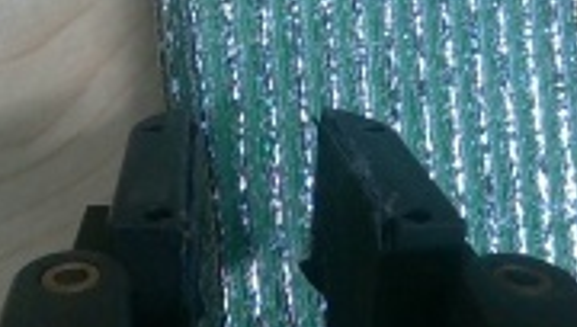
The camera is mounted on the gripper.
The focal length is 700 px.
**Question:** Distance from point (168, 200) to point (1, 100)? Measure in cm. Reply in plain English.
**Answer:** In the real scene, point (1, 100) and point (168, 200) are separated by 5.9 cm, point to point.

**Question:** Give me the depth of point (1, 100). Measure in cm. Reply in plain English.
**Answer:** The distance from the camera to point (1, 100) is 12.1 cm.

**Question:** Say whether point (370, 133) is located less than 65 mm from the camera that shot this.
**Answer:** No

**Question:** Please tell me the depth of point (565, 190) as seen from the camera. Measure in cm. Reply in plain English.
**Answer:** The depth of point (565, 190) is 13.9 cm.

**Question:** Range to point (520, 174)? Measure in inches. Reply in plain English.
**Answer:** Point (520, 174) sits 5.3 in from the camera.

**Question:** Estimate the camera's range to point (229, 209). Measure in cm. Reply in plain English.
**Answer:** Point (229, 209) appears at a camera distance of 11.1 cm.

